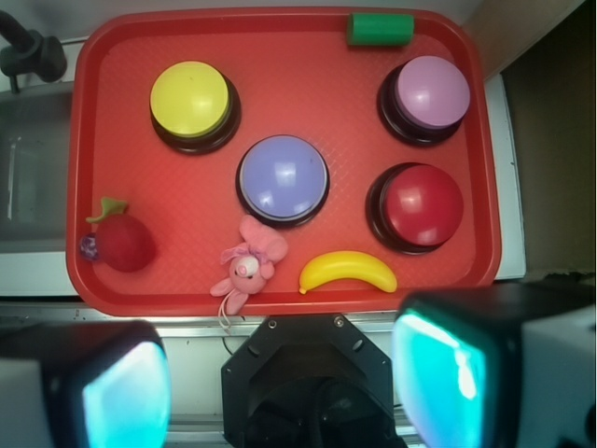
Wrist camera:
Relative to the camera, the point at (428, 89) sits at a depth of 272 mm.
The point at (412, 147) appears at a camera distance of 304 mm.
The depth offset of the point at (283, 26) relative to the point at (269, 196) is 43 mm.
The distance between the lens and the point at (57, 203) is 293 mm.
The point at (223, 145) is at a depth of 297 mm.
The depth of the point at (382, 325) is 290 mm.
